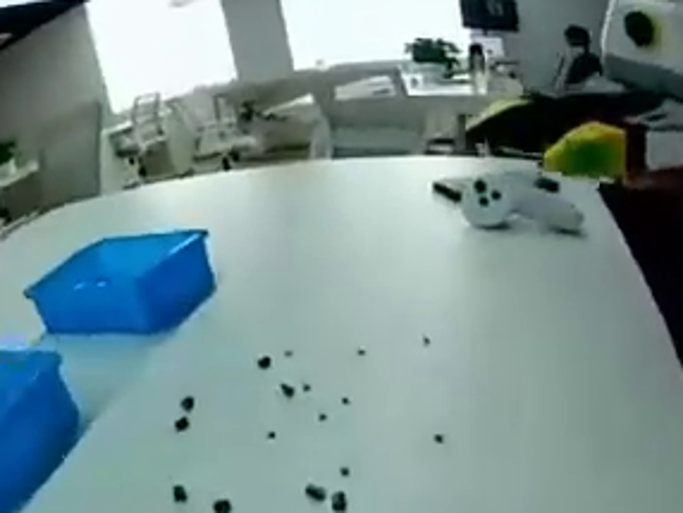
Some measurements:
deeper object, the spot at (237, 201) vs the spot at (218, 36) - The spot at (218, 36).
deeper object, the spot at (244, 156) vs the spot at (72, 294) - The spot at (244, 156).
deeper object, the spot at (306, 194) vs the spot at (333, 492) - The spot at (306, 194).
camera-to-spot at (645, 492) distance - 207 mm.
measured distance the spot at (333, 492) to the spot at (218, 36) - 5116 mm.
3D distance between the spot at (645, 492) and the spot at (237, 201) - 685 mm.
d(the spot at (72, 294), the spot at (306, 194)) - 406 mm.
